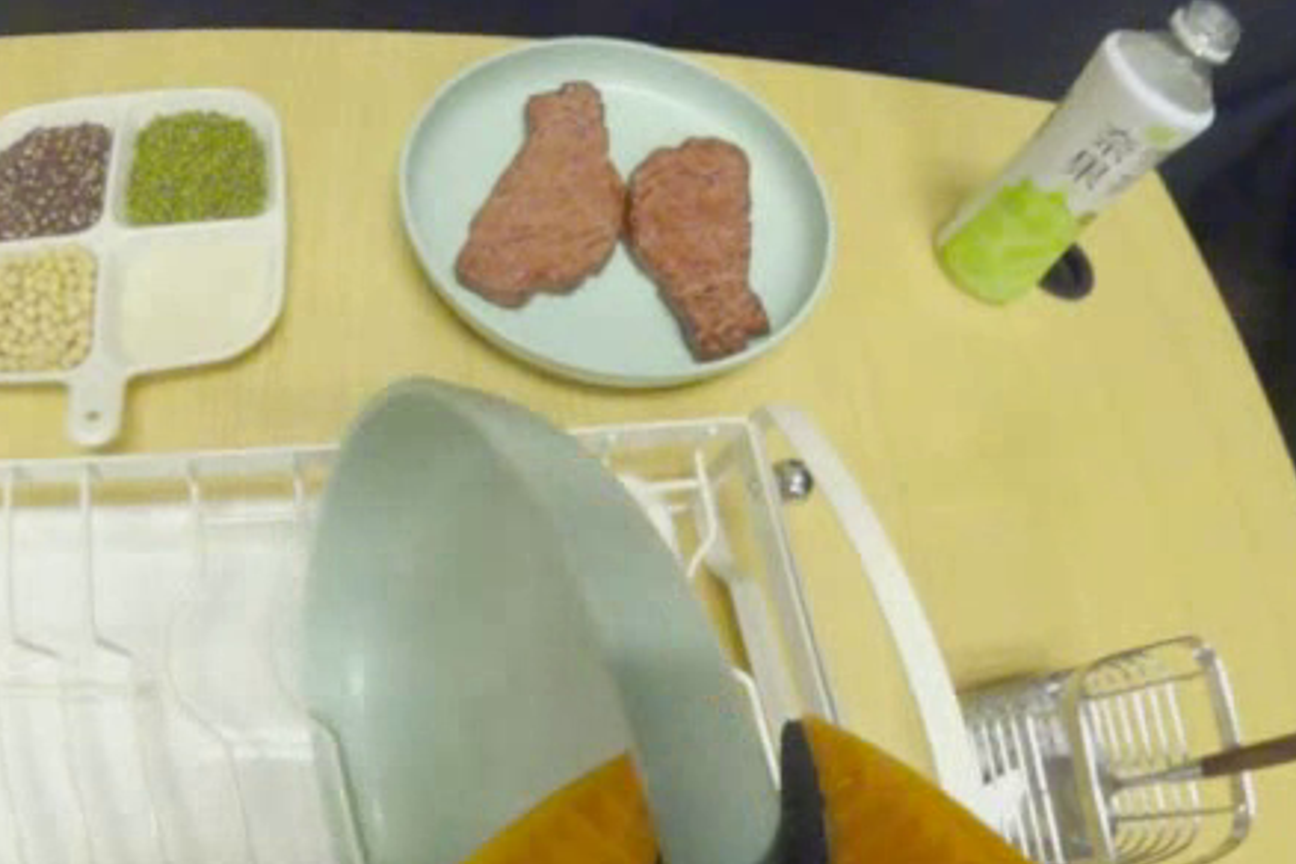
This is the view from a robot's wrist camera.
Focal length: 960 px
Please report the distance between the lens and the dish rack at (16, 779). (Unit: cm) That's 22.6 cm.
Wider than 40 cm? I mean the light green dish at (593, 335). no
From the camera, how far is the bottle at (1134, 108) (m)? Close to 0.373 m.
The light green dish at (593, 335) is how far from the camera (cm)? It's 41.7 cm away.
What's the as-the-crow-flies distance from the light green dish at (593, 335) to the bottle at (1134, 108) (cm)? Roughly 26.4 cm.
